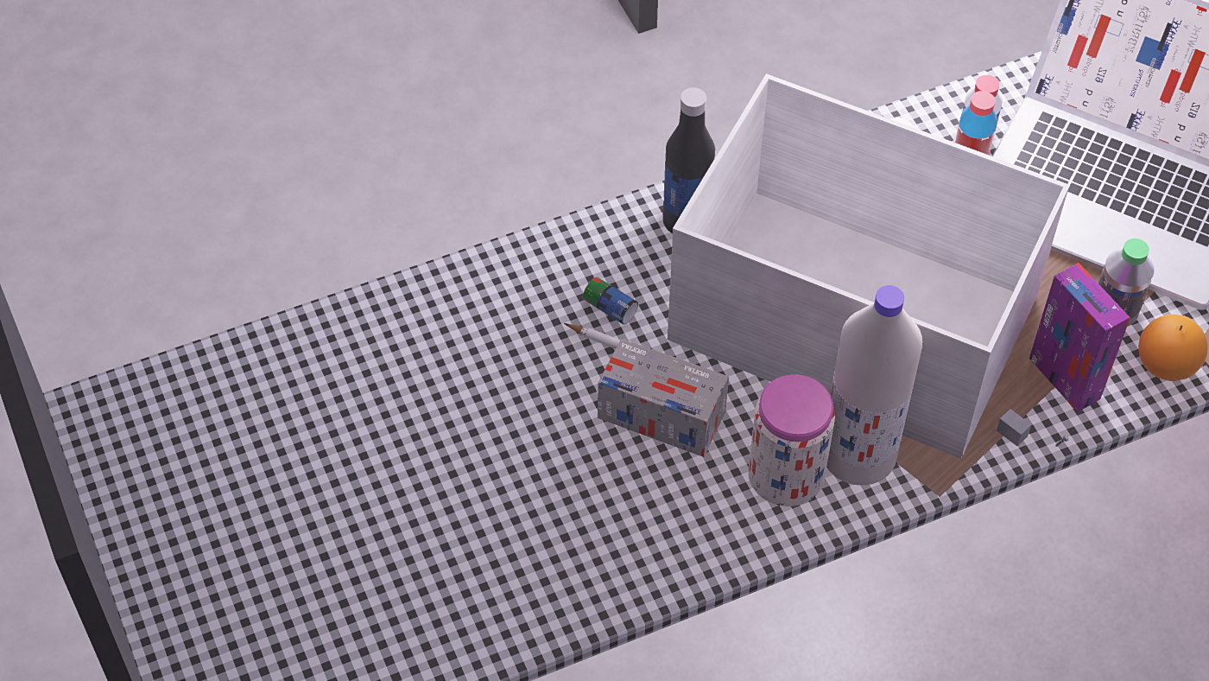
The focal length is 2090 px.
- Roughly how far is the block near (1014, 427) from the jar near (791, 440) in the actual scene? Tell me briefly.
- Around 1.0 feet, point to point.
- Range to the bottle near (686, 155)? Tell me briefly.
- Estimated at 8.2 feet.
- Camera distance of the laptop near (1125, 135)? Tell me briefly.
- Estimated at 8.9 feet.
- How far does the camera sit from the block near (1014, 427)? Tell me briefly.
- Somewhere near 8.0 feet.
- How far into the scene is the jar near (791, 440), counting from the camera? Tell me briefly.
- 7.5 feet or so.
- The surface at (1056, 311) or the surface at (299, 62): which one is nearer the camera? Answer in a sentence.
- That's the surface at (1056, 311).
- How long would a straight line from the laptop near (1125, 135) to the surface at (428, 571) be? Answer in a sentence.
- The distance is about 3.5 feet.
